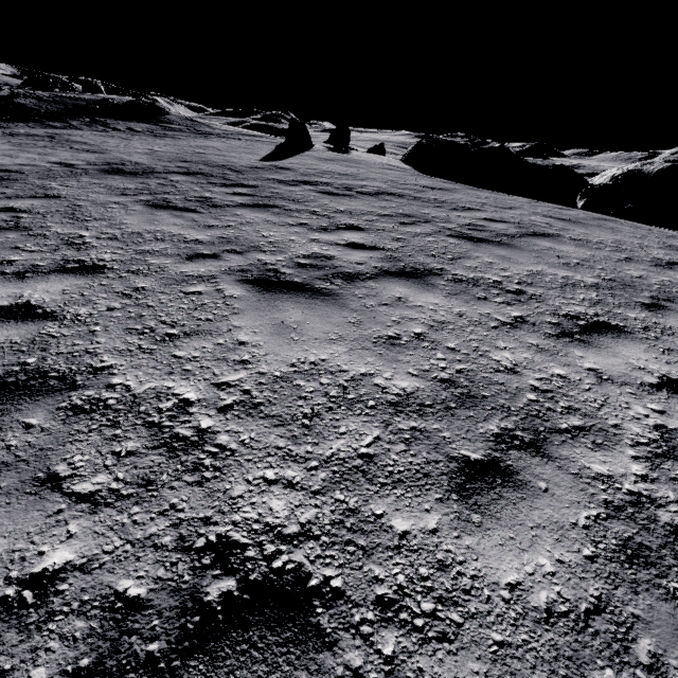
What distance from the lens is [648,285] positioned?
4934 millimetres

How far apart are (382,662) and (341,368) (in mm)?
1743

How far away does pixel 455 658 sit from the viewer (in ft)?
4.14

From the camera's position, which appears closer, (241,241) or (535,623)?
(535,623)

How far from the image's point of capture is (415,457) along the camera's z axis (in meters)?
2.02

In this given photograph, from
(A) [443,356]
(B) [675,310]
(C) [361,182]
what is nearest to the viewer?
(A) [443,356]

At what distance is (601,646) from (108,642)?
1861 millimetres

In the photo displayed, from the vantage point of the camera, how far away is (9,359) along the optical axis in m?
2.48

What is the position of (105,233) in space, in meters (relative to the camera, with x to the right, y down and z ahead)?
(-3.42, -1.54, 4.97)

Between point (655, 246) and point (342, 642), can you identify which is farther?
point (655, 246)

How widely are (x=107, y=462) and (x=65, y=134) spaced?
64.5 feet

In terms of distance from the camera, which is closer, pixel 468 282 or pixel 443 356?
pixel 443 356

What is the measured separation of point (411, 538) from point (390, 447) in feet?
1.76

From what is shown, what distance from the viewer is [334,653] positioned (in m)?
1.25

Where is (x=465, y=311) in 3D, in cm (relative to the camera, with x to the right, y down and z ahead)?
(139, -30, 372)

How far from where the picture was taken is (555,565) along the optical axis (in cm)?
156

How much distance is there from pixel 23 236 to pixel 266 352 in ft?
14.4

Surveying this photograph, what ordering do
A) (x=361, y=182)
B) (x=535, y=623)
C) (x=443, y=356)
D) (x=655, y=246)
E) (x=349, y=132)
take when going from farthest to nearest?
(x=349, y=132), (x=361, y=182), (x=655, y=246), (x=443, y=356), (x=535, y=623)

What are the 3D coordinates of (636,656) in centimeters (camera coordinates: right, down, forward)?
(114, 122, 131)

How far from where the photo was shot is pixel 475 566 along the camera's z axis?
153cm

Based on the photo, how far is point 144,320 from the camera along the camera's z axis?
307 cm

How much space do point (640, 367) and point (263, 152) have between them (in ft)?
51.1

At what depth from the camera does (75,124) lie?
1742cm
